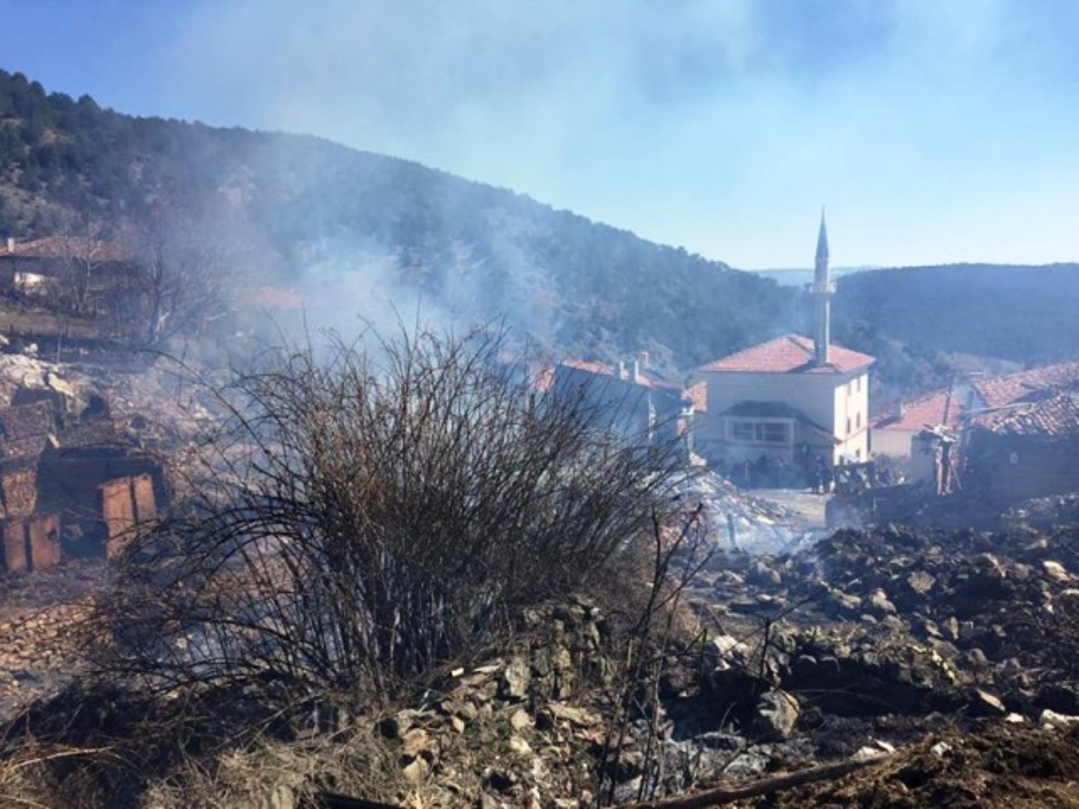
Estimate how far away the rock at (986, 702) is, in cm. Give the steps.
Edges: (970, 706), (1005, 706)
Physical span ≈ 26.1 cm
Span in pixels = 1005 − 970 = 35 px
Focal length ≈ 880 px
Distance from the camera = focal length × physical span / span in pixels = 880 × 26.1 / 35 = 656.2 cm
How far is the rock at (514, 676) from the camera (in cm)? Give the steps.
Edges: (515, 656), (515, 700)
Physical span ≈ 31.5 cm
Span in pixels = 700 − 656 = 44 px
Distance from the camera = focal length × physical span / span in pixels = 880 × 31.5 / 44 = 630.0 cm
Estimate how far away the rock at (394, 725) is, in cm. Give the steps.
Edges: (379, 731), (415, 716)
Physical span ≈ 22.8 cm
Span in pixels = √((415 − 379)² + (731 − 716)²) = 39 px
Distance from the camera = focal length × physical span / span in pixels = 880 × 22.8 / 39 = 514.5 cm
